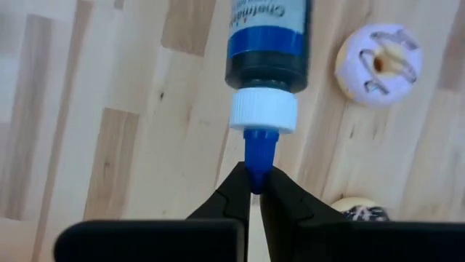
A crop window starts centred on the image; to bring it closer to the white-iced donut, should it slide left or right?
Right
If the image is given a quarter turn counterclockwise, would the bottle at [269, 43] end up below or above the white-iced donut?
Below
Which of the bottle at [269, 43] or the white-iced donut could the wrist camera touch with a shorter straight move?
The bottle
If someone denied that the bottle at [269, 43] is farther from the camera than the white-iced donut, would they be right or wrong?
Right
